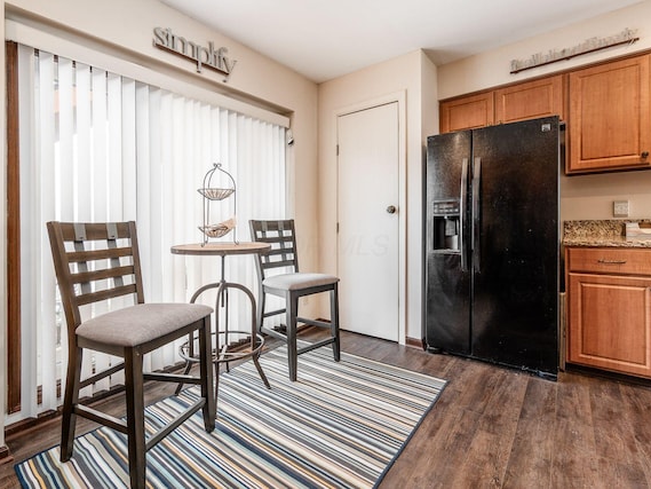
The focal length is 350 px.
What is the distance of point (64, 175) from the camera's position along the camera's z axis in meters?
1.83

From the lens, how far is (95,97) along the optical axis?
196 centimetres

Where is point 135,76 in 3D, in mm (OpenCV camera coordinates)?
(-1160, -1025, 2082)

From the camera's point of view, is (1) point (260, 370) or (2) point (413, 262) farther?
(2) point (413, 262)

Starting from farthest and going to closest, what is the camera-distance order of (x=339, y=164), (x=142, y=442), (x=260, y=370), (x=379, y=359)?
(x=339, y=164)
(x=379, y=359)
(x=260, y=370)
(x=142, y=442)

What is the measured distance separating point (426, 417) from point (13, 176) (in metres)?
2.43

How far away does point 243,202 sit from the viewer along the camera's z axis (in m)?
2.87

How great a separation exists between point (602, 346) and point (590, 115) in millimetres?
1608

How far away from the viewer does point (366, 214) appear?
10.7ft

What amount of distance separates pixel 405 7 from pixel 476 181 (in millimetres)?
1272

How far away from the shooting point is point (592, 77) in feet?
8.31

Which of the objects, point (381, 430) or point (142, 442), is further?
point (381, 430)

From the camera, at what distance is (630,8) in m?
2.39

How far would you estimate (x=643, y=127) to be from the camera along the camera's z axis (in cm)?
235

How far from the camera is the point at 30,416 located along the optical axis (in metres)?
1.74

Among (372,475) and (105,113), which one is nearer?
(372,475)

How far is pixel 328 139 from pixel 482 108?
4.62ft

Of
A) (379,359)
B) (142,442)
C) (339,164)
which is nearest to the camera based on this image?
(142,442)

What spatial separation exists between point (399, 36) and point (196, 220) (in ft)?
6.87

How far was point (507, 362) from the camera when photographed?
249 centimetres

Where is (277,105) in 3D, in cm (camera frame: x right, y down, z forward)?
(-44, -126, 315)

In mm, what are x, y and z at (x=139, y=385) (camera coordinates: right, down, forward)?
(-686, 517, 1255)

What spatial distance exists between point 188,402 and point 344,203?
2.18 m
